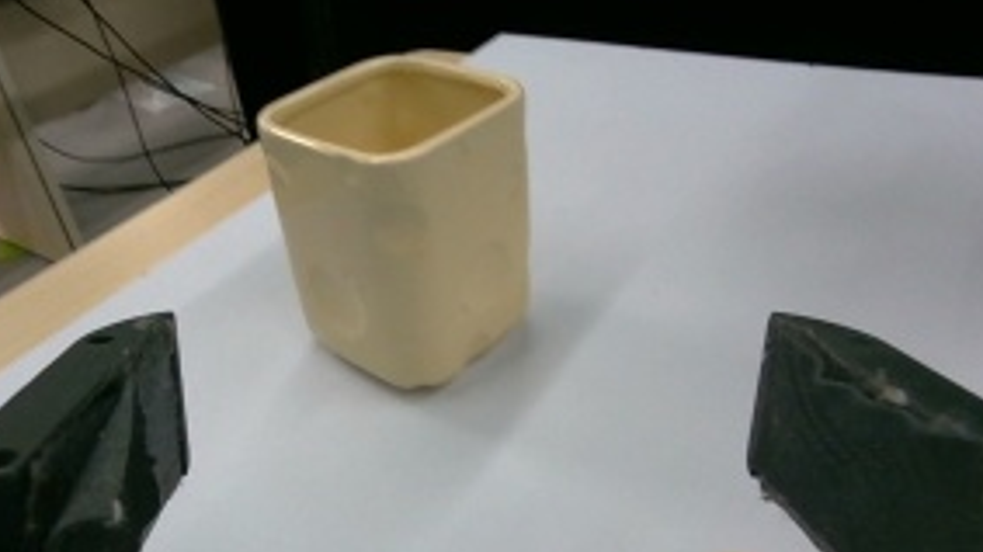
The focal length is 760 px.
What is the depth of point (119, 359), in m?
0.080
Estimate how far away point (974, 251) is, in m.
0.353
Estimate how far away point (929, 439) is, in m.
0.066
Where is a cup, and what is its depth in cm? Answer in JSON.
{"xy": [376, 293], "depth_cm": 28.3}
